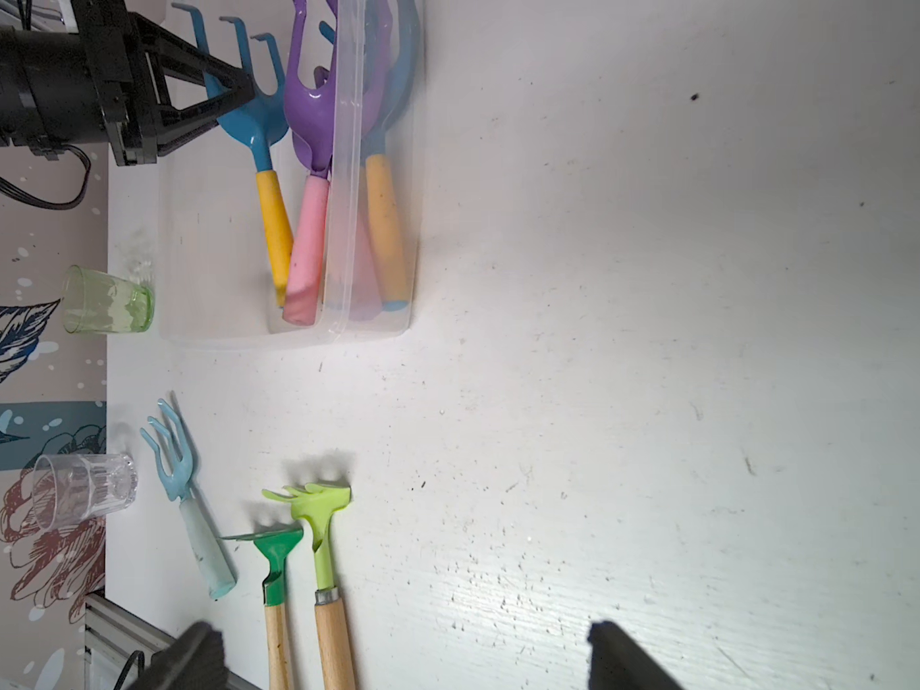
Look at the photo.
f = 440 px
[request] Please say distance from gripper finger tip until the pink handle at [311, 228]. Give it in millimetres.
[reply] around 289 millimetres
